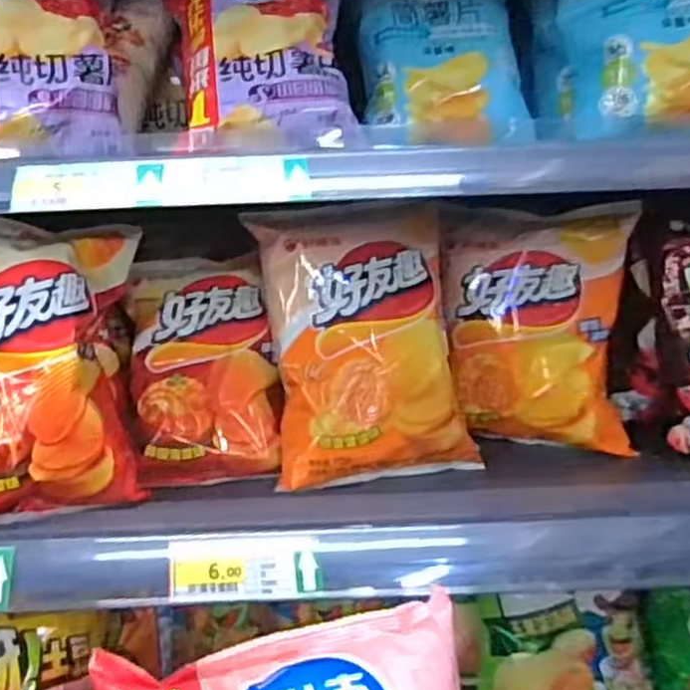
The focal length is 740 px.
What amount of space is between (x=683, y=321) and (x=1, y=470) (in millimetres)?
548

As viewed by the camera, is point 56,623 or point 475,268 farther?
point 475,268

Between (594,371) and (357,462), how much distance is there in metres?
0.231

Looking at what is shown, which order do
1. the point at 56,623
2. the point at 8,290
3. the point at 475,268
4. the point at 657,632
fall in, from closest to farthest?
the point at 8,290 < the point at 56,623 < the point at 475,268 < the point at 657,632

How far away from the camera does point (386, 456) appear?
23.34 inches

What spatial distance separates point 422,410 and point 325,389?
7.8cm

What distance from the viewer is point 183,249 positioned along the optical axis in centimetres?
87.1

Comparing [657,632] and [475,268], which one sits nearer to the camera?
[475,268]

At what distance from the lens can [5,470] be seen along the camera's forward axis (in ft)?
1.555

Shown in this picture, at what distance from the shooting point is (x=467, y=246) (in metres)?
0.685

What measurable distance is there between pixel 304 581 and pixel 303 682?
0.186 meters

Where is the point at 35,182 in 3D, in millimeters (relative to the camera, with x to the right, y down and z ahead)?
(-198, -104, 434)

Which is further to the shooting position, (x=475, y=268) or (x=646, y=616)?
(x=646, y=616)

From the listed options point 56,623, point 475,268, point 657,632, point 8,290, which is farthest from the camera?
point 657,632

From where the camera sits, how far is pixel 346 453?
578 mm

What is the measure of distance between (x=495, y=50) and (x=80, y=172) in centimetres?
40.2

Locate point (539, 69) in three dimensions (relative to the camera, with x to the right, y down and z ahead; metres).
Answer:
(0.184, -0.273, 0.732)

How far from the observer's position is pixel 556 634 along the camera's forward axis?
0.713 meters

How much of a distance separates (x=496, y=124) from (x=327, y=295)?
0.738ft

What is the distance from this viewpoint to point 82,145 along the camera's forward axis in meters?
0.525

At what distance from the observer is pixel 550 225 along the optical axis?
66.1cm

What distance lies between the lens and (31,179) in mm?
433

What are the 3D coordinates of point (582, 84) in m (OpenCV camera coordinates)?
(0.202, -0.231, 0.664)
